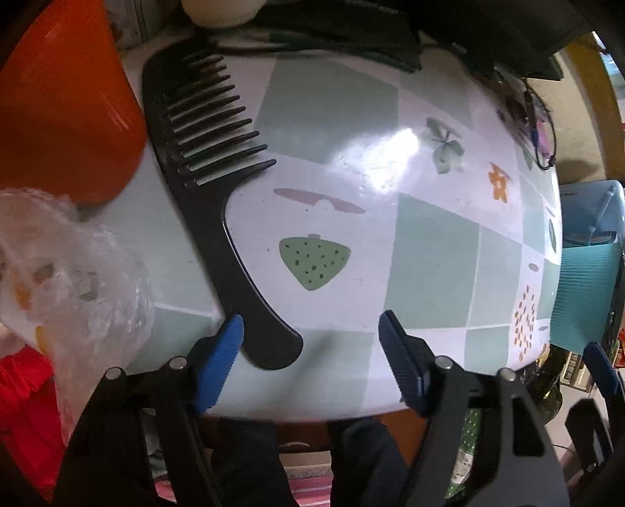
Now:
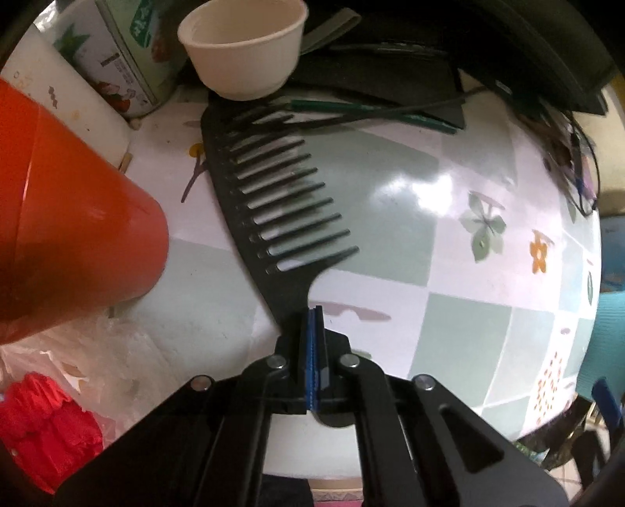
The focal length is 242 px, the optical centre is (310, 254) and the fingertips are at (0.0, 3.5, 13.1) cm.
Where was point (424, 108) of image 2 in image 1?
[383, 47]
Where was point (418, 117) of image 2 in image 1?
[378, 55]
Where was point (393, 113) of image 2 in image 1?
[355, 48]
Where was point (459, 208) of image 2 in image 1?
[419, 128]
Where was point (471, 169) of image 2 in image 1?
[428, 102]
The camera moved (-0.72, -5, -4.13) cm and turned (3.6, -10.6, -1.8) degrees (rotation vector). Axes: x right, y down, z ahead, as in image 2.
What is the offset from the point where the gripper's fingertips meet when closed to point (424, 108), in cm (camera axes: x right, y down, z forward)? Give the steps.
In image 1: (383, 47)
Lens distortion: too large to triangulate
Depth by eye ≈ 17.3 cm
Right of the camera ≈ 10.3 cm
Down from the camera ≈ -13.3 cm
From the fingertips = (right, down, depth) - fingertips = (10.3, -13.3, 17.3) - (0.0, 3.5, 13.1) = (10.3, -16.8, 4.2) cm
Would the fingertips close on that exact spot? no
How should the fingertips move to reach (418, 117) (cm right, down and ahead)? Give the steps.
In image 1: (378, 55)
Lens distortion: too large to triangulate
Depth by eye ≈ 17.4 cm
Right of the camera ≈ 9.5 cm
Down from the camera ≈ -12.1 cm
From the fingertips = (right, down, depth) - fingertips = (9.5, -12.1, 17.4) - (0.0, 3.5, 13.1) = (9.5, -15.6, 4.3) cm
Would the fingertips close on that exact spot? no
